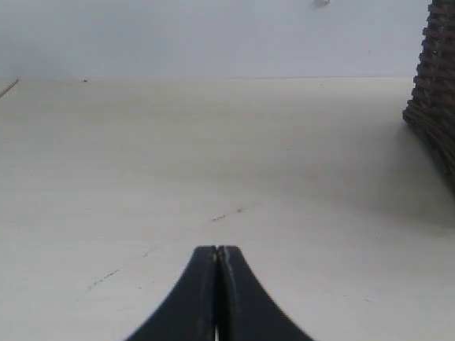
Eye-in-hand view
By how much should the gripper move forward to bring its tips level with the dark wicker basket seen at (445,93) (cm)? Roughly is fine. Format: JSON
=> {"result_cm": 35}
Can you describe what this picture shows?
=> A mostly bare, pale surface with a few dark scuff marks, a dark woven object at the right edge, and the dark tip of a gripper at the bottom.
How far is the dark wicker basket seen at (445,93) displaced sideways from the gripper fingers (cm)? Roughly is fine. Format: JSON Count right as positive.
=> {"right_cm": 26}
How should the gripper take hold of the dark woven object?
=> Gently, by its rim if reachable.
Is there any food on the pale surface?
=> No, none is visible.
